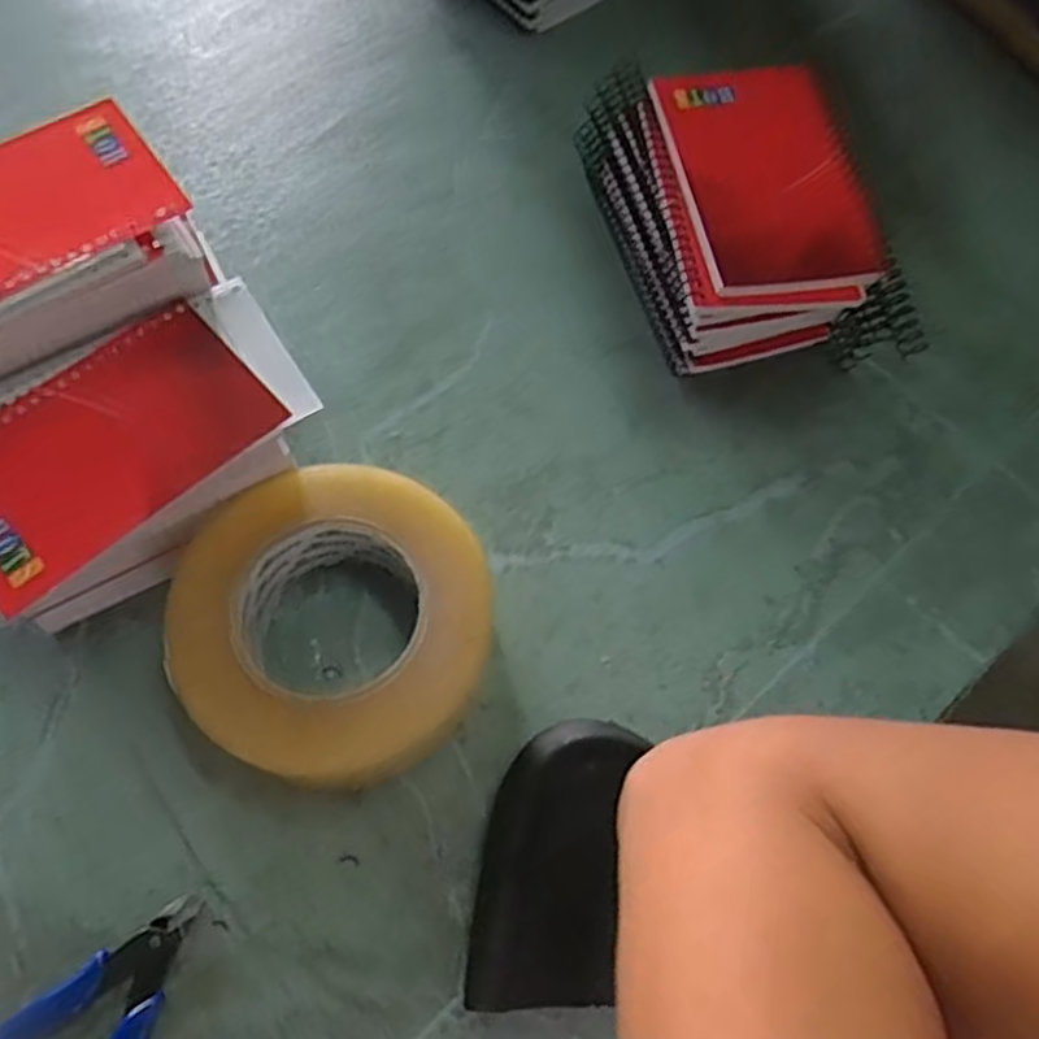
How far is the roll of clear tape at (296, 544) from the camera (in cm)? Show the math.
Opposite edges: (164, 625), (491, 625)
Actual span ≈ 14.1 cm
Apparent span = 491 − 164 = 327 px
Focal length ≈ 840 px
Distance = focal length × actual span ÷ apparent span = 840 × 14.1 ÷ 327 = 36.2 cm
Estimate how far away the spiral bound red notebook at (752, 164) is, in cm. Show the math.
Opposite edges: (731, 71), (802, 287)
Actual span ≈ 10.6 cm
Apparent span = √((802 − 731)² + (287 − 71)²) = 227 px
Distance = focal length × actual span ÷ apparent span = 840 × 10.6 ÷ 227 = 39.2 cm
